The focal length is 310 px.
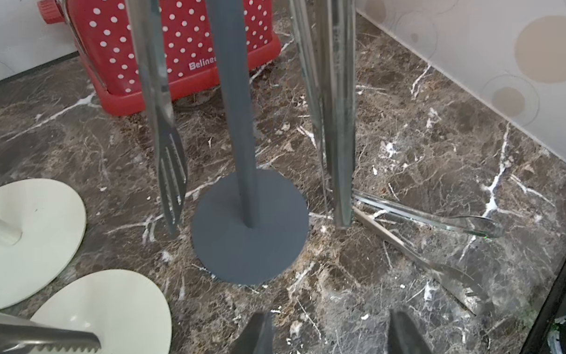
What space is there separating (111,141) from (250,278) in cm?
26.5

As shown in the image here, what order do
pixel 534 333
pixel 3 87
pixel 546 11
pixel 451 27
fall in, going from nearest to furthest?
pixel 534 333 < pixel 546 11 < pixel 3 87 < pixel 451 27

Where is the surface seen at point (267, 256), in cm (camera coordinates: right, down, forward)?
(-1.5, 8.5, 38.0)

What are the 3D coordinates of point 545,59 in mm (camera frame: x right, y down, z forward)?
(432, -181, 446)

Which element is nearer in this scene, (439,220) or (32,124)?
(439,220)

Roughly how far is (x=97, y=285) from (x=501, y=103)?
679 millimetres

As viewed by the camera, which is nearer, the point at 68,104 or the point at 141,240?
the point at 141,240

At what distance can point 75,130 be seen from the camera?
0.471 m

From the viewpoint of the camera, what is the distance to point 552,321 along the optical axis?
1.094ft

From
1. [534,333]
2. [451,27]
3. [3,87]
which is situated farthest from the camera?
[451,27]

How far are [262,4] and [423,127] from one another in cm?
30.3

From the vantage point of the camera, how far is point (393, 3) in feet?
2.027

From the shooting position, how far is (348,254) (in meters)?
0.383

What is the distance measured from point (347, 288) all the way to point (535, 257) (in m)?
0.256

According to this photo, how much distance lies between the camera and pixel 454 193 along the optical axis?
42.0 centimetres

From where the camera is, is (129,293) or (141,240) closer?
(129,293)

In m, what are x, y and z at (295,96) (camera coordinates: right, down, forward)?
(0.023, -0.124, 0.505)

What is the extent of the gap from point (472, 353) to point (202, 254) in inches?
12.47

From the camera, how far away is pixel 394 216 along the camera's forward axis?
405 mm

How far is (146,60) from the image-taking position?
0.119m

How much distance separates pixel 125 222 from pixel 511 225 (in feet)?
1.626

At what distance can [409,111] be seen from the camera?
0.491m

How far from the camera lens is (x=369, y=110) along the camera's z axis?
19.39 inches
